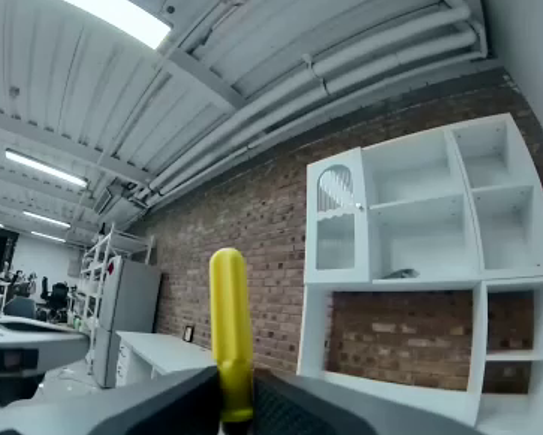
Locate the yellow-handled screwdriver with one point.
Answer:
(228,328)

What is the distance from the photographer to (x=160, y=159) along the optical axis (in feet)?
8.902

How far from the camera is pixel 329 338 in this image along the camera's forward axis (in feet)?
3.728

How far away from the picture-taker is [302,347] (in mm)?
904

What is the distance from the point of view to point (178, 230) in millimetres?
2604

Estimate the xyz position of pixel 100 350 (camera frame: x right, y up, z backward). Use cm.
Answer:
(-181.7, -135.9, -172.0)

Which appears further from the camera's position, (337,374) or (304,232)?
(304,232)

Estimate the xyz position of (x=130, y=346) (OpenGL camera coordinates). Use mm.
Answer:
(-1049, -932, -1304)

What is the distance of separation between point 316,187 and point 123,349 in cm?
197.4

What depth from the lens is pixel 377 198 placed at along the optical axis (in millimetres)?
1207

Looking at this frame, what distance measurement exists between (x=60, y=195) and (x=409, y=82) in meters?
5.019

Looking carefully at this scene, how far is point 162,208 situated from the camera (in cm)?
316.4

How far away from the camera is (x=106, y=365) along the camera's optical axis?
1.597 m

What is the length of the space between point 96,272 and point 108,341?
54.20 inches

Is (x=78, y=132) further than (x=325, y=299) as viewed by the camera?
Yes

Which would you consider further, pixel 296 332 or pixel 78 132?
pixel 78 132

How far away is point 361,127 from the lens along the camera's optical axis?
1.571 metres

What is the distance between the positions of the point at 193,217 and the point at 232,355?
8.408 ft
